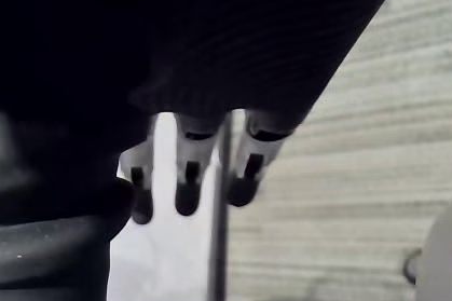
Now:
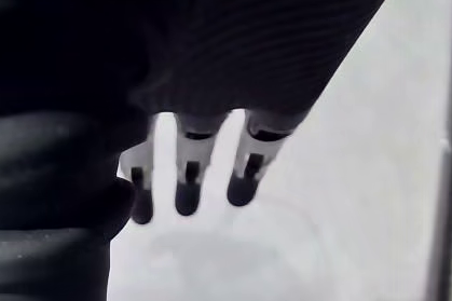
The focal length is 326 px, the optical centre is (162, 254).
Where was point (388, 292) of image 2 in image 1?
[179, 283]
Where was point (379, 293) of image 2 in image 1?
[170, 284]
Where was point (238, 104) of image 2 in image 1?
on the gripper
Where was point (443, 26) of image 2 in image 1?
hidden
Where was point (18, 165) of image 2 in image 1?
on the gripper
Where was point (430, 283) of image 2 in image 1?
[214, 273]
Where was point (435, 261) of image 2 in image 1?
[216, 256]
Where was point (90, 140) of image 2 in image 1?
on the gripper
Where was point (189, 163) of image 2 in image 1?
on the gripper
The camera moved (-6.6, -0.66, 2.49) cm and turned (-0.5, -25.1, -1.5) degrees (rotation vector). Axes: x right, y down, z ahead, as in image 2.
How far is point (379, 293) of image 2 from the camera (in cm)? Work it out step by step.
In image 1: (170, 284)
Lens distortion: small
Without the rotation = (170, 284) rotated by (0.5, 25.1, 1.5) degrees = (324, 287)
Disparity in x = 324 − 379 = -55 px
Pixels from centre = 324 − 162 = 162 px
Depth = (focal length × move right − pixels from centre × move ahead) ÷ disparity = (326 × (-6.6) − 162 × 2.49) ÷ (-55) = (-2151.6 − 403.38) ÷ (-55) = -2554.98 ÷ (-55) = 46.5 cm
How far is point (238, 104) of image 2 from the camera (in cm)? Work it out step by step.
In image 1: it moves with the camera, so can't triangulate
Estimated depth ≈ 7.3 cm
